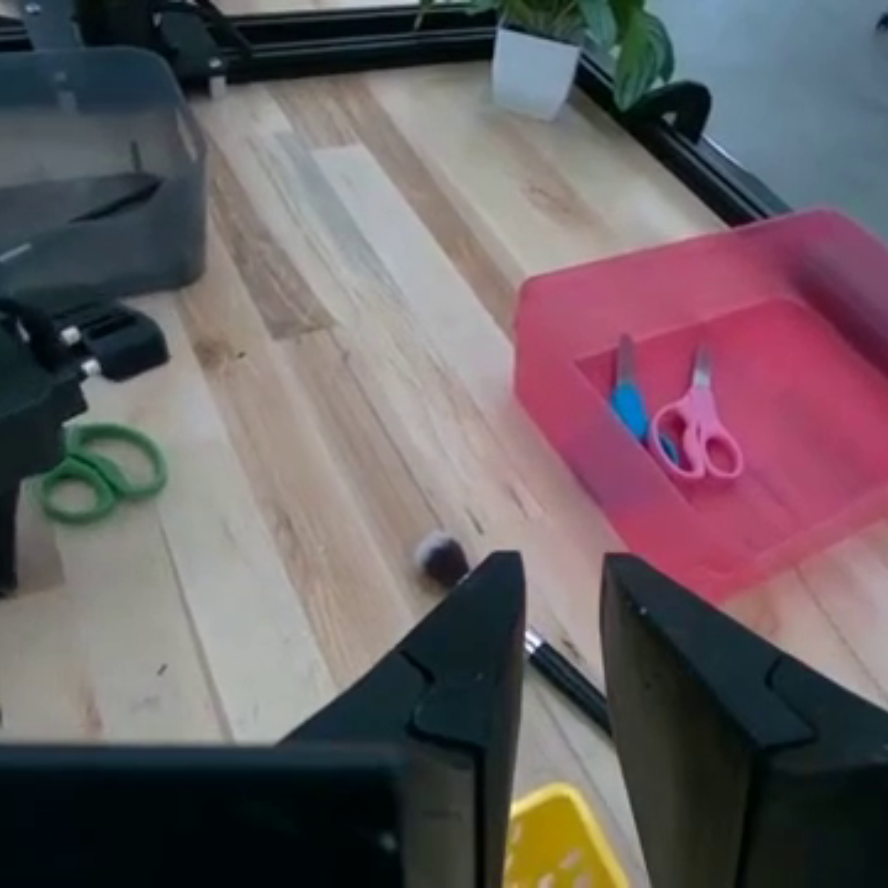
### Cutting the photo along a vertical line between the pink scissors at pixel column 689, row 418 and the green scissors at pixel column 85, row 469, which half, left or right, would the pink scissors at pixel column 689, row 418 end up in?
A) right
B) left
A)

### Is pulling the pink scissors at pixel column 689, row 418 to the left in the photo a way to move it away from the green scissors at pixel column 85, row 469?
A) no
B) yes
A)

